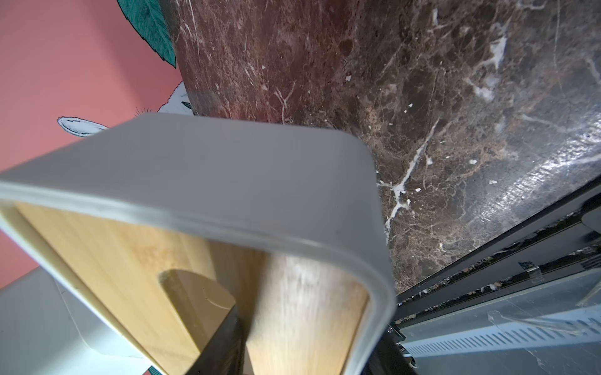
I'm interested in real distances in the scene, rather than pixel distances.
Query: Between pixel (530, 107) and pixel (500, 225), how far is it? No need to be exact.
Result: 12 centimeters.
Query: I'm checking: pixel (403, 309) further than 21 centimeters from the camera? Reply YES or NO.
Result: YES.
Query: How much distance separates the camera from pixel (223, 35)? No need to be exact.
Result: 36 centimeters.
